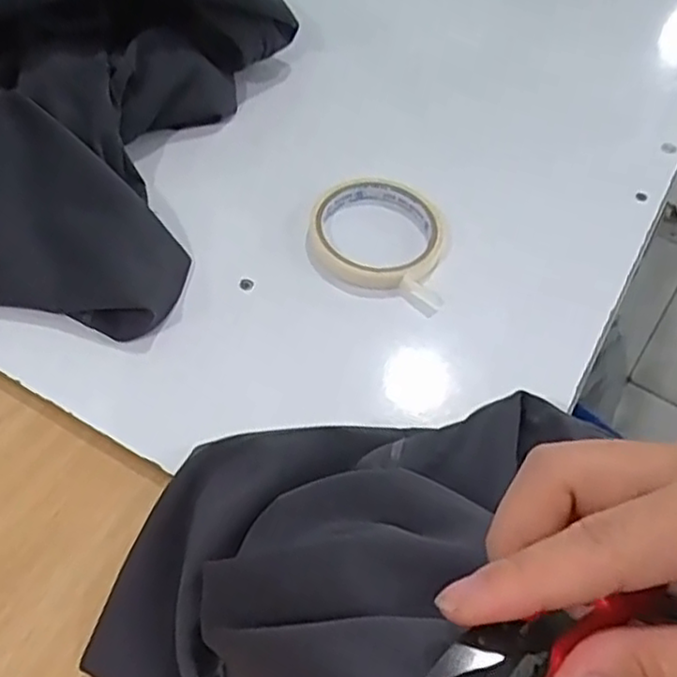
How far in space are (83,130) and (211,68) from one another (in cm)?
12.2

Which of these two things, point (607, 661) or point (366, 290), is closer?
point (607, 661)

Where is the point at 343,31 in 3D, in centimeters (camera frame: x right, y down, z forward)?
(1.1, -63.5, 147.2)

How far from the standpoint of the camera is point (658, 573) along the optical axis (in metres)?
0.176

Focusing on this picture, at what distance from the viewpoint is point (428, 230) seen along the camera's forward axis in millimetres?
490

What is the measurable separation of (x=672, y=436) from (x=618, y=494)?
125.3 centimetres

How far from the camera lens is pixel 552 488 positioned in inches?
7.82

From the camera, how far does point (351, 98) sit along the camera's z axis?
5.430 ft

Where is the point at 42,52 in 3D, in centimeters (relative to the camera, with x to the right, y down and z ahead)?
(-21.6, -20.8, 51.8)

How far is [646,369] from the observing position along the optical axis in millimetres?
1381

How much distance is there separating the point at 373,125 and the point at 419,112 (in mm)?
114

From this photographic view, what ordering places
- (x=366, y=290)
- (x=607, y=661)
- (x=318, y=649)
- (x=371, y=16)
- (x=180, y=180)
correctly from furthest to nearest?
(x=371, y=16) → (x=180, y=180) → (x=366, y=290) → (x=318, y=649) → (x=607, y=661)

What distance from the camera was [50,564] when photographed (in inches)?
14.45

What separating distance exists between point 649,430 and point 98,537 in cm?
117.3

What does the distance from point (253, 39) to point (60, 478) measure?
0.367m

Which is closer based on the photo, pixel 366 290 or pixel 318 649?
pixel 318 649

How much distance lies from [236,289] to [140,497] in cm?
14.8

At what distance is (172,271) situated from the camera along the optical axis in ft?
1.510

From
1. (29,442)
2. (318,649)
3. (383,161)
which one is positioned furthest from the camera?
(383,161)

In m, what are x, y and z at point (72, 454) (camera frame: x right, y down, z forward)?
(-0.149, 0.065, 0.400)

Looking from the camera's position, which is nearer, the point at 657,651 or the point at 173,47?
the point at 657,651

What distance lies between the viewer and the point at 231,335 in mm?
463

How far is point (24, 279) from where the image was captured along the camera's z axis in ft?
1.444
